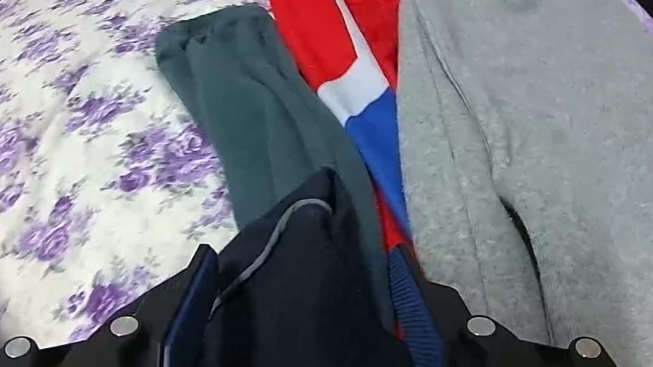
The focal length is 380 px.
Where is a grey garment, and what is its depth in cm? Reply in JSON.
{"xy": [226, 62], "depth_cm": 22.5}
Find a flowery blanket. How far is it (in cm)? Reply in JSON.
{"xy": [80, 185], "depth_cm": 18.6}
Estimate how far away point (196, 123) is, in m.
0.212
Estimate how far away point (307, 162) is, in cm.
15.8
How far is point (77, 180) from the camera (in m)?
0.190
